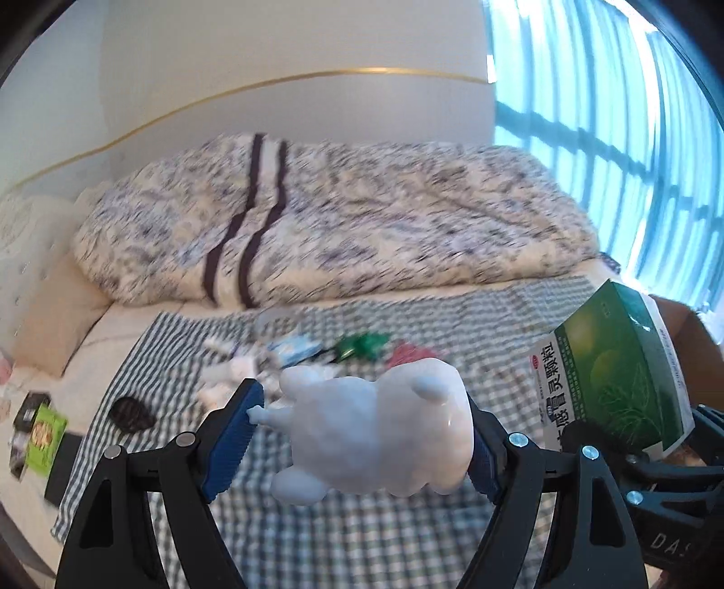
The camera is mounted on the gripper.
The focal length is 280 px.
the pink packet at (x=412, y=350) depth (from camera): 415 millimetres
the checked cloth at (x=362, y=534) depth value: 217 millimetres
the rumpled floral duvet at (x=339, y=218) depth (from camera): 720 millimetres
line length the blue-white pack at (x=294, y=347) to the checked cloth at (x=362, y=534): 279 millimetres
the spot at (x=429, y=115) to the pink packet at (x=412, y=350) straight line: 1095 millimetres
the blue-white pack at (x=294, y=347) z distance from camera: 413 millimetres
